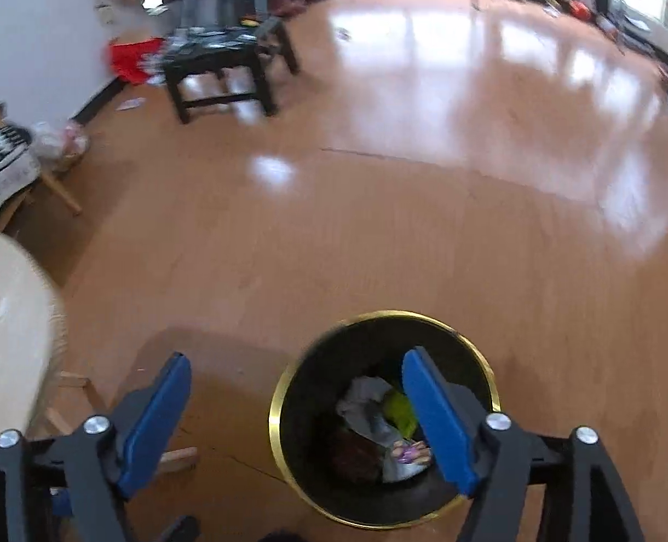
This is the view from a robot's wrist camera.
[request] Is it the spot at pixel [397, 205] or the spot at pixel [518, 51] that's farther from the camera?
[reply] The spot at pixel [518, 51]
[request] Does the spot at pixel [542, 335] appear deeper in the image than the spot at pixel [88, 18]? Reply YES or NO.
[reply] NO
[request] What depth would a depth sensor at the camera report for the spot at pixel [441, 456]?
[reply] 8.4 centimeters
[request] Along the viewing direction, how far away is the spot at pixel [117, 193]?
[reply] 100.3 centimeters
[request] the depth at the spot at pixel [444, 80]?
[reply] 107.1 centimeters
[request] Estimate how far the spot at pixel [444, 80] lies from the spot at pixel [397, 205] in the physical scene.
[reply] 68.0 centimeters
